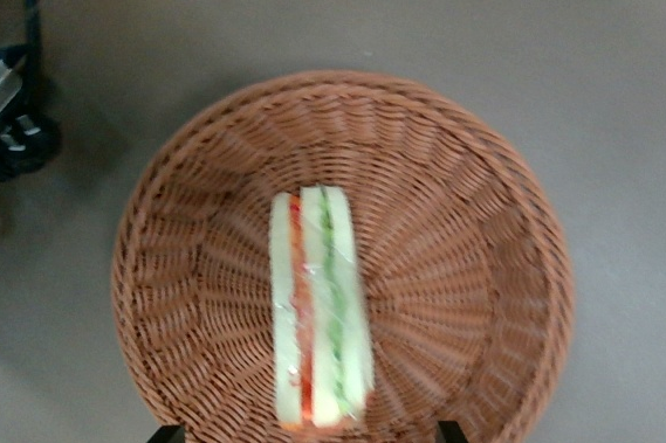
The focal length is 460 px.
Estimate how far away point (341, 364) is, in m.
0.231
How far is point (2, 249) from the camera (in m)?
0.350
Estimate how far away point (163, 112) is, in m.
0.320
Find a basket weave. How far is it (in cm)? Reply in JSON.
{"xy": [466, 271], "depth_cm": 31.5}
